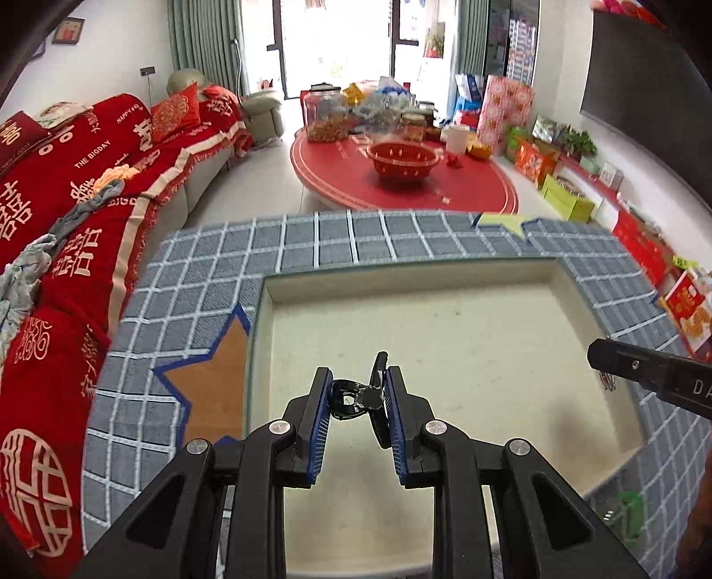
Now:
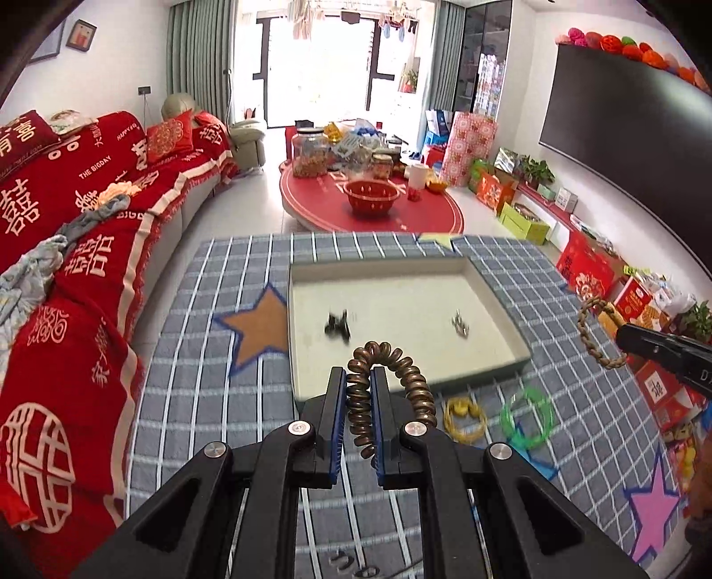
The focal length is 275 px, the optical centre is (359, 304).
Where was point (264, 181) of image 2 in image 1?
[283, 151]
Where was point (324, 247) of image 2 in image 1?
[334, 237]
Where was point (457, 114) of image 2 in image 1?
[490, 77]
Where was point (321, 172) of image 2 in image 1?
[340, 135]
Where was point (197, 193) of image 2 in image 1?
[204, 169]
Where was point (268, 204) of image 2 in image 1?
[288, 176]
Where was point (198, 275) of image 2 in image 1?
[148, 292]
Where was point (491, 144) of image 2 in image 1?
[528, 111]
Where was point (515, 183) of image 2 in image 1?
[556, 154]
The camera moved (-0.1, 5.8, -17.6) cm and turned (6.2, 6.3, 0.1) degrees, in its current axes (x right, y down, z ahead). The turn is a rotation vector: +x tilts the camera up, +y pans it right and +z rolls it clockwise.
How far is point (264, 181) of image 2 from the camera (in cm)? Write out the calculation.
In image 1: (283, 151)
Lens distortion: too large to triangulate
Depth ~ 215.4 cm
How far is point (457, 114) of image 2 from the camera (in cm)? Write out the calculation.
In image 1: (490, 77)
Lens distortion: too large to triangulate
Depth ~ 203.6 cm
